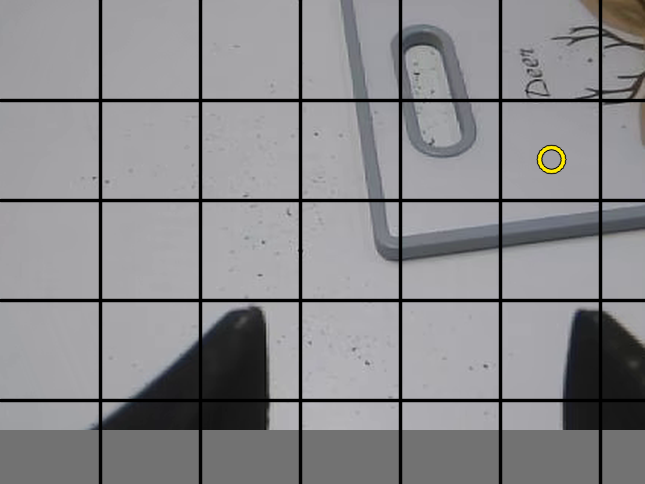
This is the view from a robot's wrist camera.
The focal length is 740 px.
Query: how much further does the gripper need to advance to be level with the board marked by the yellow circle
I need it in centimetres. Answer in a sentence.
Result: It's 28.2 cm.
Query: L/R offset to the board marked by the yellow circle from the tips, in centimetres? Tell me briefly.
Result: Best guess: 7.7 cm to the right.
